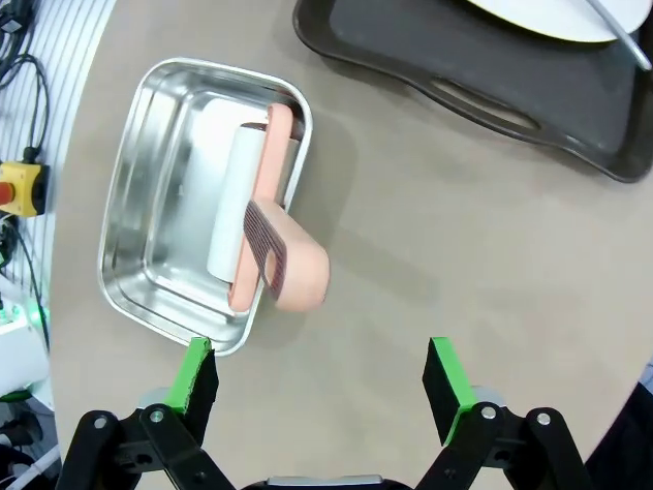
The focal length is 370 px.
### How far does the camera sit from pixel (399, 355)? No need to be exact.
Approximately 11 inches.

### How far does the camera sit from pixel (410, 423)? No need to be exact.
Approximately 11 inches.

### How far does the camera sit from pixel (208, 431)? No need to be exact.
Approximately 13 inches.

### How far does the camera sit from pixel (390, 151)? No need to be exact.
Approximately 10 inches.

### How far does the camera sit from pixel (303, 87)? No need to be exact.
Approximately 10 inches.

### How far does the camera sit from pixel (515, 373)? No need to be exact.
Approximately 11 inches.

